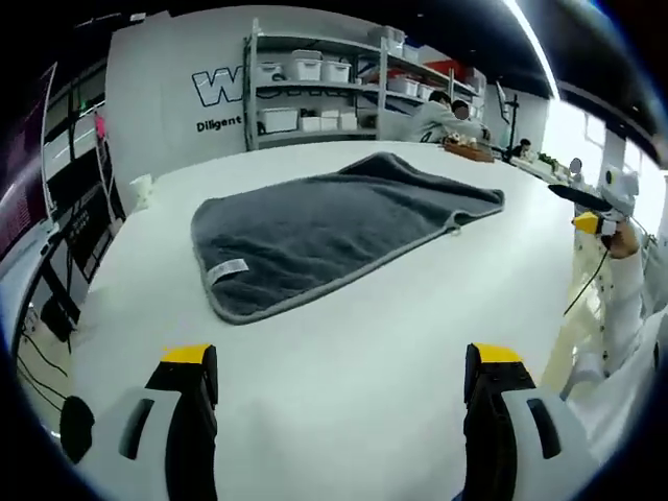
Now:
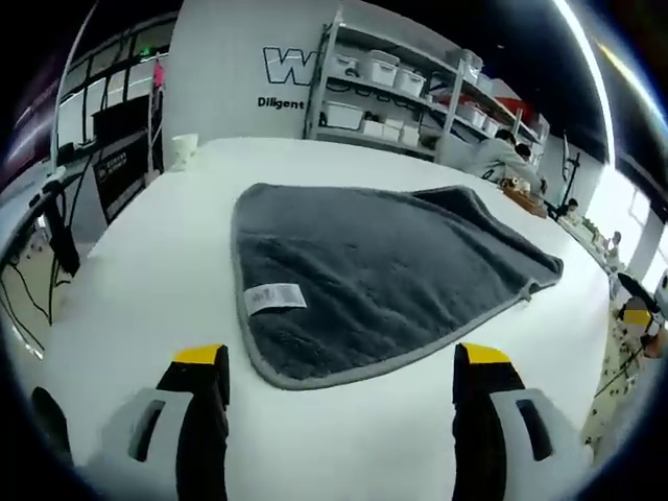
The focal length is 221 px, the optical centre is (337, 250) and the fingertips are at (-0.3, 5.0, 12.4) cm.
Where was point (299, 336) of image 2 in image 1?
[244, 288]
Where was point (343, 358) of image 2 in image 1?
[277, 295]
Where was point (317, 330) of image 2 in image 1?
[257, 281]
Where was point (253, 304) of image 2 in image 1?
[213, 277]
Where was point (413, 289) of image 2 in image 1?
[333, 240]
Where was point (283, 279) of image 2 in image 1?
[231, 257]
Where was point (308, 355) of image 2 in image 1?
[252, 297]
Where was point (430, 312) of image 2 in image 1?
[347, 253]
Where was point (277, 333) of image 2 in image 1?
[230, 290]
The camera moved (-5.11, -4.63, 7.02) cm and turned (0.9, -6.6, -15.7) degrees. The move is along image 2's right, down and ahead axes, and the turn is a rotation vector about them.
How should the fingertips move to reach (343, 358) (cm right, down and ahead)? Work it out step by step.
Same point in image 1: (277, 295)
Lens distortion: too large to triangulate
Depth ≈ 15.0 cm
Right of the camera ≈ 0.4 cm
Down from the camera ≈ 8.0 cm
From the fingertips = (right, down, depth) - fingertips = (0.4, 8.0, 15.0) - (-0.3, 5.0, 12.4) = (0.7, 3.0, 2.6) cm
Between the fingers? no
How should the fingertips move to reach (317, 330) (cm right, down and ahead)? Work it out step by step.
Same point in image 1: (257, 281)
Lens distortion: small
Corrected for the turn = (257, 281) rotated by (-0.9, 6.6, 15.7) degrees = (279, 265)
Disparity in y = 265 - 330 = -65 px
Pixels from centre = 265 - 250 = 15 px
Depth = (focal length × move down - pixels from centre × move ahead) / disparity = (221 × (-4.63) - 15 × 7.02) / (-65) = (-1023.23 - 105.3) / (-65) = -1128.53 / (-65) = 17.4 cm
Right of the camera ≈ -1.6 cm
Down from the camera ≈ 6.6 cm
From the fingertips = (right, down, depth) - fingertips = (-1.6, 6.6, 17.4) - (-0.3, 5.0, 12.4) = (-1.3, 1.6, 5.0) cm
Between the fingers? no
